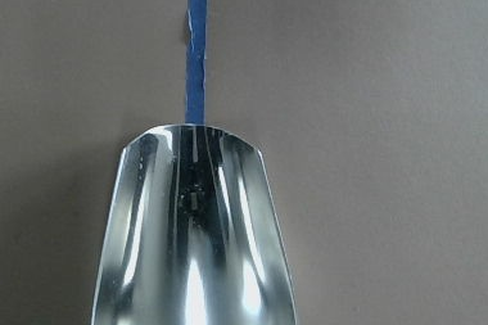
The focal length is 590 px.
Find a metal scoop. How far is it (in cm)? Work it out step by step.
Location: (194, 323)
Edges: (99, 276), (288, 276)
Size in the image = 288 − 99 = 189 px
True size ≈ 9.3 cm
Distance = focal length × true size ÷ size in the image = 590 × 9.3 ÷ 189 = 29.0 cm
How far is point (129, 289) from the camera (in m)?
0.29
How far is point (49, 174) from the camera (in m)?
0.32
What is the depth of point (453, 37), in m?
0.32
